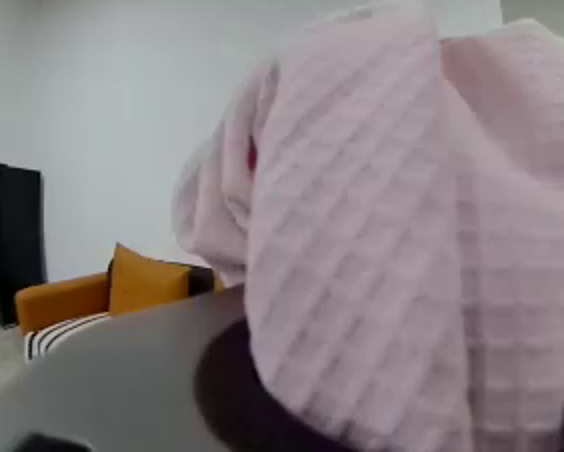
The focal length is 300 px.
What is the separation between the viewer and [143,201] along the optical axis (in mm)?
1901

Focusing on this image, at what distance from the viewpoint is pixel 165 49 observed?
5.996 feet

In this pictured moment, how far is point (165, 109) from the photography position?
1824mm

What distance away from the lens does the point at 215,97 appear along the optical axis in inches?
65.54

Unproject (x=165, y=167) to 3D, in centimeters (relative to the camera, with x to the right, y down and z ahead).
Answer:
(-67.6, -30.1, 182.7)

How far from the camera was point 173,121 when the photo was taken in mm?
1798

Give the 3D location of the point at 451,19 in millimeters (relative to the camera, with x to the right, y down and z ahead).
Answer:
(766, -995, 1069)

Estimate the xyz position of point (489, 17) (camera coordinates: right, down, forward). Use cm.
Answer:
(95.3, -99.7, 98.0)

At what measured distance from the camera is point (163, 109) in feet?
6.008

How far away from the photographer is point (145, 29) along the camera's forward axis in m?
1.914

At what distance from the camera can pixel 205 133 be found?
5.575 feet

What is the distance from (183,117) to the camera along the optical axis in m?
1.764
